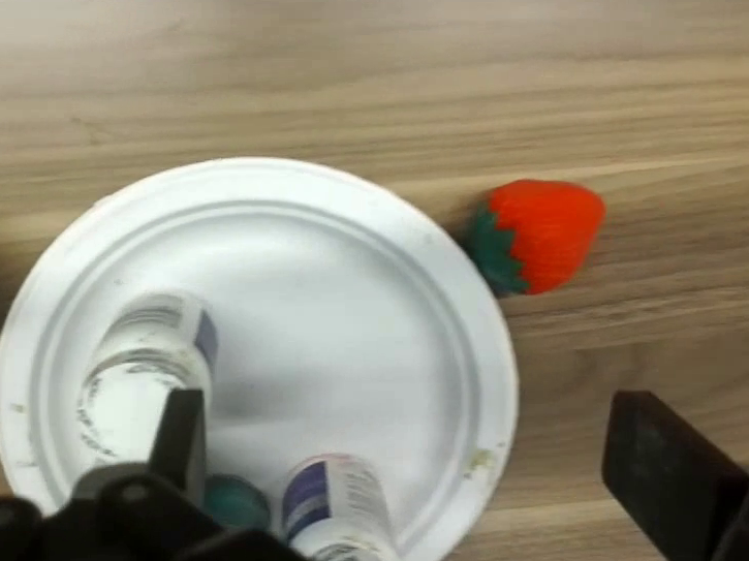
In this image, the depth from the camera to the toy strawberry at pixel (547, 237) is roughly 27.4 centimeters.
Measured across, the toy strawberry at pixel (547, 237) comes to 4.6 centimeters.
